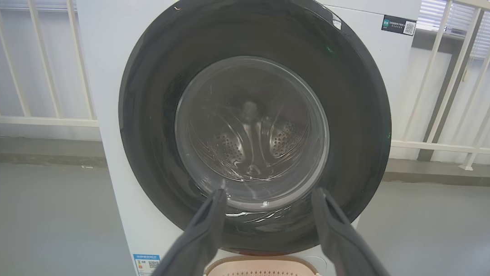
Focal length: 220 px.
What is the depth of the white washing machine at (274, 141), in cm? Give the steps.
True span ~ 54.3 cm
Endpoints: (103, 141), (390, 141)
Apparent span = 390 - 103 = 287 px
Distance from the camera = focal length * true span / apparent span = 220 * 54.3 / 287 = 41.6 cm
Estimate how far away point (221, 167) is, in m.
0.523
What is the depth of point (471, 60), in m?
1.275
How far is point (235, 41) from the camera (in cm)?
36.3
